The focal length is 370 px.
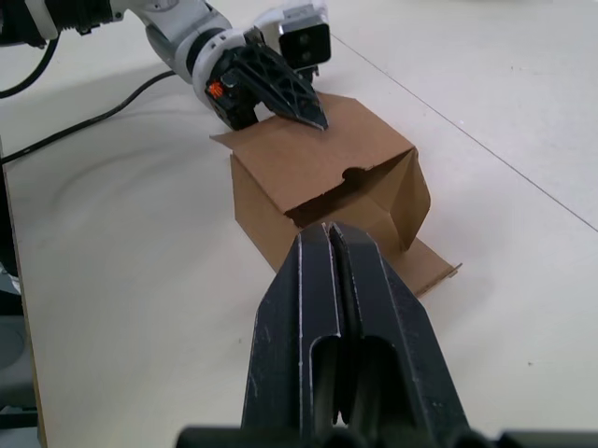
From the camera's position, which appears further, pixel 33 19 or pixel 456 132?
pixel 456 132

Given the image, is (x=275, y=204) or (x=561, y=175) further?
(x=561, y=175)

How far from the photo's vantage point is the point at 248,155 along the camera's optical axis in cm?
23.2

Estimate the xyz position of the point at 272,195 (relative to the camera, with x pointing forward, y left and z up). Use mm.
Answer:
(212, 13, 14)

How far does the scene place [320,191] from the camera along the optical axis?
213 millimetres

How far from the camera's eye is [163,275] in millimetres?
264

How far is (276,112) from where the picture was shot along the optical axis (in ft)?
0.836

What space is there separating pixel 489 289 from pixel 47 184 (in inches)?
14.54

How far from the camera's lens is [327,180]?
8.61 inches

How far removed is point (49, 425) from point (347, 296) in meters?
0.228

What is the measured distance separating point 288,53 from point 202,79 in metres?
0.070

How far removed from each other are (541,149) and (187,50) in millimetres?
330

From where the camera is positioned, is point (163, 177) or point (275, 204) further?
point (163, 177)

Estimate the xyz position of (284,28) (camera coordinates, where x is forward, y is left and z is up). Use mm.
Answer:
(276, 7, 144)

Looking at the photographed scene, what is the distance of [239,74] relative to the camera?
0.859ft

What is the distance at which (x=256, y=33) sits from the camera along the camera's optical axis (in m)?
0.280

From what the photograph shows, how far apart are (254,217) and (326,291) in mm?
188

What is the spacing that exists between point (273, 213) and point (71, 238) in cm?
17.8

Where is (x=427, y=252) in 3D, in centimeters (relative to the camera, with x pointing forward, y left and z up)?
(26.0, -9.5, -2.3)

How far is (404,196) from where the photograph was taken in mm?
249

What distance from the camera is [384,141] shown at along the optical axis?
238 mm
